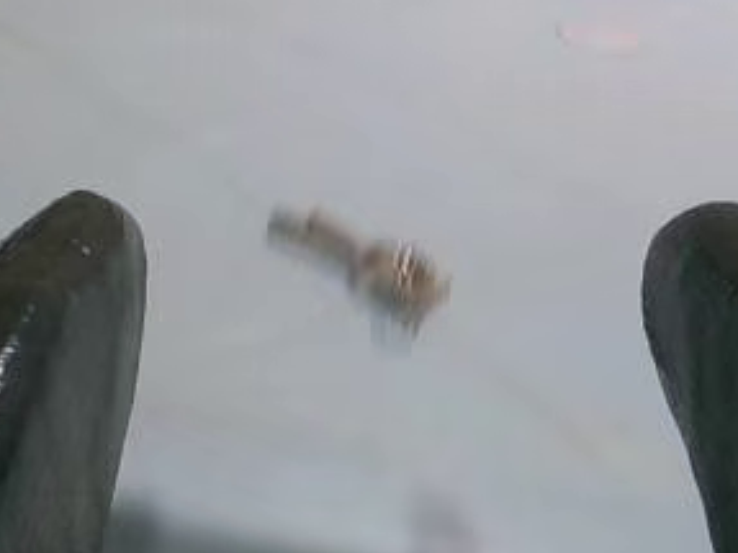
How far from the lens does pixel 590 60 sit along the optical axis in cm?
49.7

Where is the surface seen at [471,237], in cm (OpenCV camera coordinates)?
(3.1, -1.2, 32.1)

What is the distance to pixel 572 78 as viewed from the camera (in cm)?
47.1

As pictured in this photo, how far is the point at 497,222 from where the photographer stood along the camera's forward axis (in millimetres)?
332

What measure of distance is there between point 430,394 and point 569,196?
0.423 feet

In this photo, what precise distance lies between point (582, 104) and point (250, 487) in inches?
11.03

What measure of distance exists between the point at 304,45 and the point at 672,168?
0.17 meters

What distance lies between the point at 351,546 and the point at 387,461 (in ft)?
0.09

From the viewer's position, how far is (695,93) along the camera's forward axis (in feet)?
1.56

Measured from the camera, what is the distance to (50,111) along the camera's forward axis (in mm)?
358

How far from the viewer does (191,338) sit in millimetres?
259

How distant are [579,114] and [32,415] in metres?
0.39

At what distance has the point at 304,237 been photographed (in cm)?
30.7

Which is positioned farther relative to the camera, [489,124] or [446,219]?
[489,124]

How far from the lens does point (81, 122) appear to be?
35.4cm

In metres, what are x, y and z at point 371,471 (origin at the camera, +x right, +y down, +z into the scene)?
(0.000, 0.041, 0.228)

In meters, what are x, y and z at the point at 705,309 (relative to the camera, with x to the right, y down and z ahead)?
(0.029, 0.003, 0.093)

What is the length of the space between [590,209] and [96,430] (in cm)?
28.7

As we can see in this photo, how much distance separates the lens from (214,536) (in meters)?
0.21

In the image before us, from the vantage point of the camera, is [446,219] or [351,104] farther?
[351,104]
